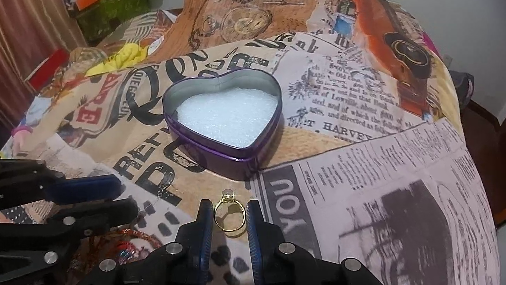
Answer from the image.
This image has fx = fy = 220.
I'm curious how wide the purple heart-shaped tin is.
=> 8.0 centimetres
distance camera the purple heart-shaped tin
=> 14.4 centimetres
